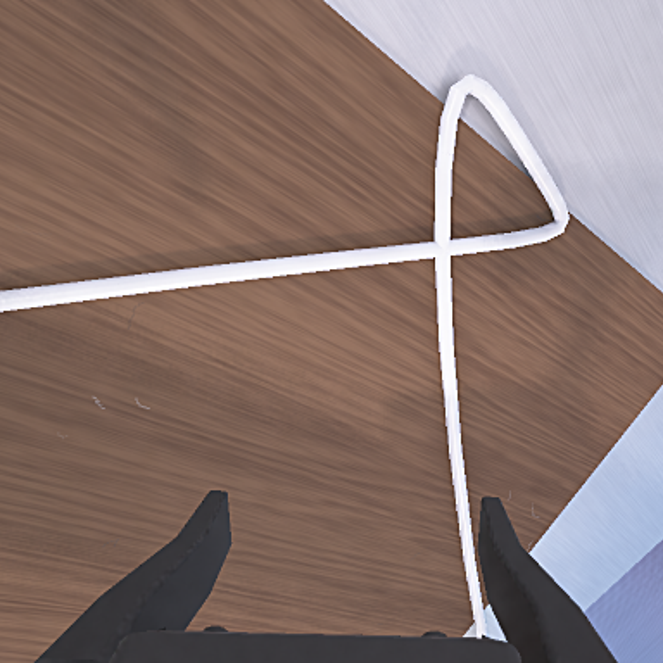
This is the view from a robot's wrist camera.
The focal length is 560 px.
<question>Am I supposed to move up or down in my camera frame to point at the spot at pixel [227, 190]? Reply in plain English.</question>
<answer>I'd say up.</answer>
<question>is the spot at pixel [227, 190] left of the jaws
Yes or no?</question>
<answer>Yes.</answer>
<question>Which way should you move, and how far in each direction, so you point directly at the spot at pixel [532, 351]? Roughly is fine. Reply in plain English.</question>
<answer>I'd say 7 cm right and 1 cm up.</answer>
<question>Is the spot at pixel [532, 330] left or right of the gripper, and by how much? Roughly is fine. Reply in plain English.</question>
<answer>About 7 cm right.</answer>
